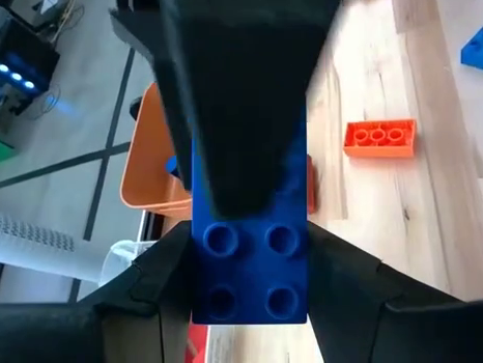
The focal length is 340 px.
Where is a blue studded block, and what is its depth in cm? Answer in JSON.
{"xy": [252, 260], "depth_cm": 8.7}
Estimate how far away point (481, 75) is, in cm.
31.9
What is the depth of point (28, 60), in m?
3.29
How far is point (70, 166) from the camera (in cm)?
235.7
